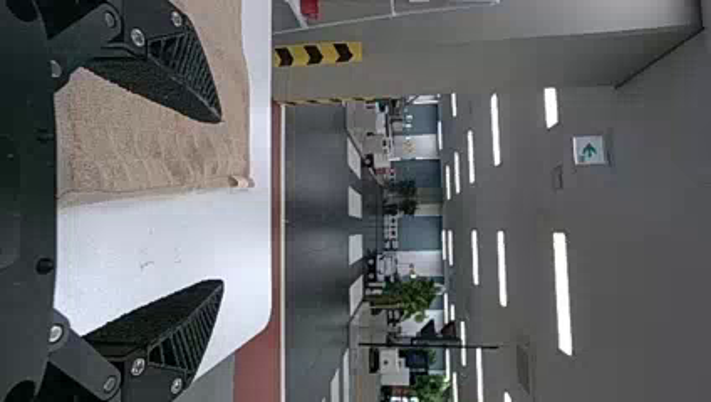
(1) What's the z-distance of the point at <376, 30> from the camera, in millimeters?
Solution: Maybe 2223 millimeters.
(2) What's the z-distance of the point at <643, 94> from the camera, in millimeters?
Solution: Maybe 2484 millimeters.
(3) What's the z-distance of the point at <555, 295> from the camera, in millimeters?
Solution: Maybe 4041 millimeters.
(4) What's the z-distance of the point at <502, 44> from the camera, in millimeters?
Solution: Maybe 2170 millimeters.
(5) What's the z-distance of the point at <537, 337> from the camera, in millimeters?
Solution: Maybe 4594 millimeters.
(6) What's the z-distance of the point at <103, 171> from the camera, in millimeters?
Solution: Maybe 274 millimeters.
